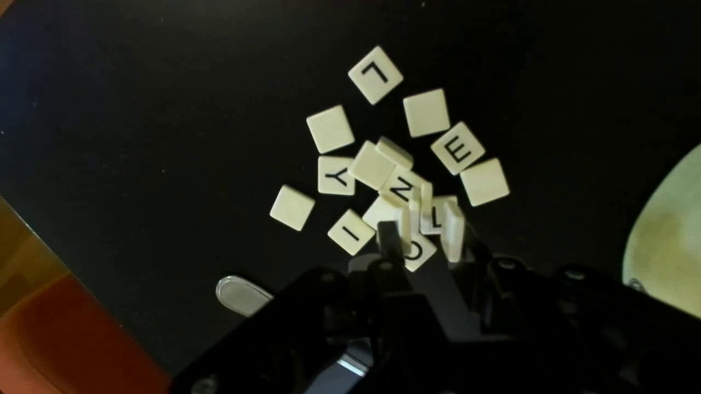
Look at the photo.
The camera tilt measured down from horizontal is 70 degrees.
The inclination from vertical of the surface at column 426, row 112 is 90 degrees.
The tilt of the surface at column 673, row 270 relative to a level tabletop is 87 degrees.
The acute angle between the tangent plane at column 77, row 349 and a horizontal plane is 86 degrees.
